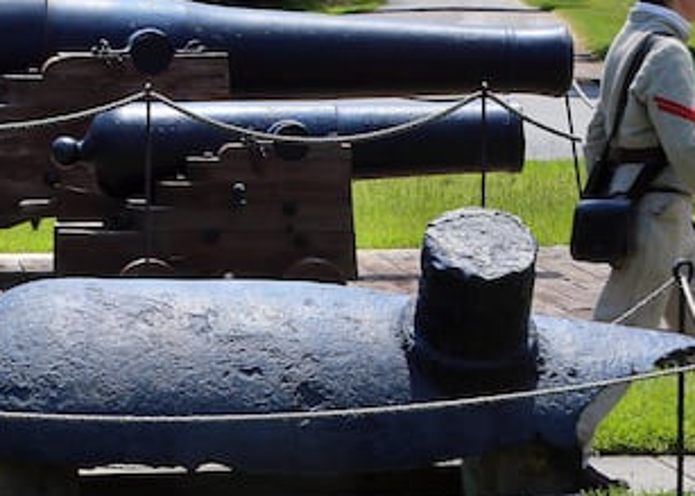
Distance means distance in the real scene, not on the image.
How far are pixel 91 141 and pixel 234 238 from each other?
81 centimetres

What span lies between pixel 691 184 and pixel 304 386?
92.1 inches

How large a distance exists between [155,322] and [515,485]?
100 cm

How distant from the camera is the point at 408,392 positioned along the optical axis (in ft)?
22.0

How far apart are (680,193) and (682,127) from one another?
0.90 ft

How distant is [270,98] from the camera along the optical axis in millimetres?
14198

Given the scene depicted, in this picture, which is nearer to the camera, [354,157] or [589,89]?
[354,157]

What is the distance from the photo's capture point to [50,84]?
13300mm

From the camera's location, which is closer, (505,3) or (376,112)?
(376,112)

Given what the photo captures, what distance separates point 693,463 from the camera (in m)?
9.51

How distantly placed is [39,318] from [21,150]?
683 cm

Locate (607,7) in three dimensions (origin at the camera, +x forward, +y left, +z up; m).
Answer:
(64.40, -6.19, 5.71)

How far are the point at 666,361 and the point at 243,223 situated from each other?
5.70 metres

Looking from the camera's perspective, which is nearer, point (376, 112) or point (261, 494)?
point (261, 494)

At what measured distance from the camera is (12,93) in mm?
13314

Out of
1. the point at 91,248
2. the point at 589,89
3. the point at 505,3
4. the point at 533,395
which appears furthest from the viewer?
the point at 505,3

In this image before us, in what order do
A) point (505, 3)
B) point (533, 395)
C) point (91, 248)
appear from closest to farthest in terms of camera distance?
point (533, 395), point (91, 248), point (505, 3)

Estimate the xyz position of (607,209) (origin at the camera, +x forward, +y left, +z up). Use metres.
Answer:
(8.58, -0.83, 0.12)

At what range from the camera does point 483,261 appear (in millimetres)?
6674

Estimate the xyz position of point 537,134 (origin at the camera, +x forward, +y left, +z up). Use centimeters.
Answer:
(2574, -181, 108)

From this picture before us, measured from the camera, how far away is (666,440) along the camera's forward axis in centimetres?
970

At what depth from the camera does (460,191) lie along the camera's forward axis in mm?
19290

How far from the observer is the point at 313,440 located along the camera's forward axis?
6614 millimetres
